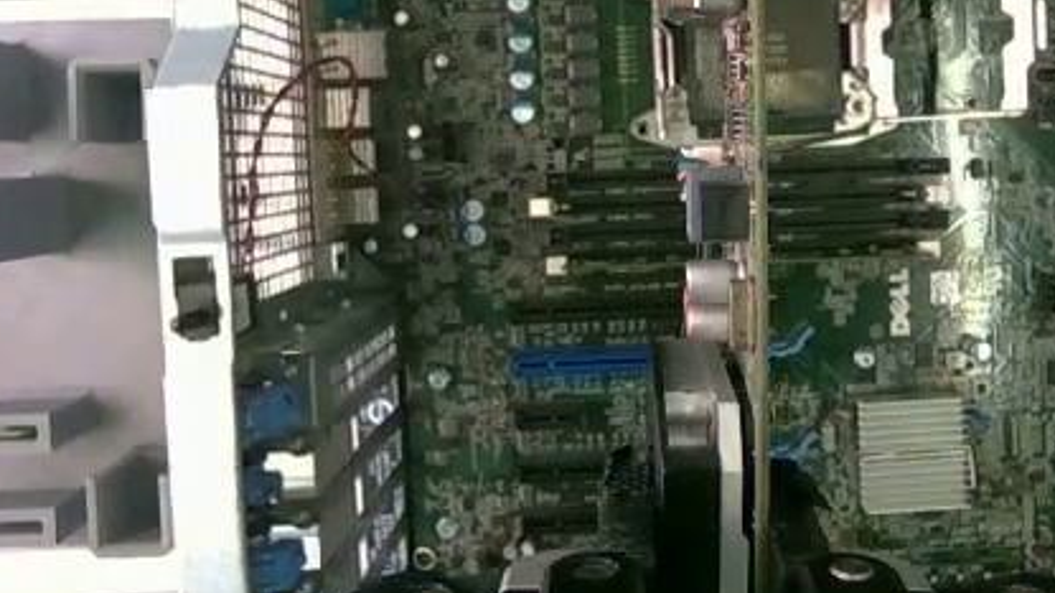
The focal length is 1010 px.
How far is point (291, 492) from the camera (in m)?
0.276
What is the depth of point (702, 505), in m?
0.131
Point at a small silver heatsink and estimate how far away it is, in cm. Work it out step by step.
Pixel: (908, 451)
Opposite edges: (912, 397), (917, 516)
Span in pixels = sqrt((917 - 912)**2 + (516 - 397)**2) = 119 px
True span ~ 4.7 cm
Depth = focal length * true span / span in pixels = 1010 * 4.7 / 119 = 39.9 cm
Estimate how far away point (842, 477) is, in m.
0.392
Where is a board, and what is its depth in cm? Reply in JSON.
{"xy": [997, 258], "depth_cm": 39.1}
